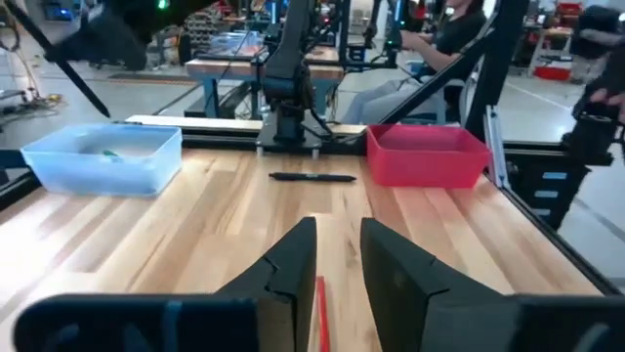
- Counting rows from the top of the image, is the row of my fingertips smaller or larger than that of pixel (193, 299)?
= Smaller
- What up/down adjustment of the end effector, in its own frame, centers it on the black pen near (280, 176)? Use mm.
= 123 down
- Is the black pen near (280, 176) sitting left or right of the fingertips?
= left
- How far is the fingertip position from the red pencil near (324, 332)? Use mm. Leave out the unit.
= 211
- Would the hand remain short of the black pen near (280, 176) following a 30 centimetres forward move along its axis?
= Yes
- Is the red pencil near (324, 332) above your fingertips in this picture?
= No
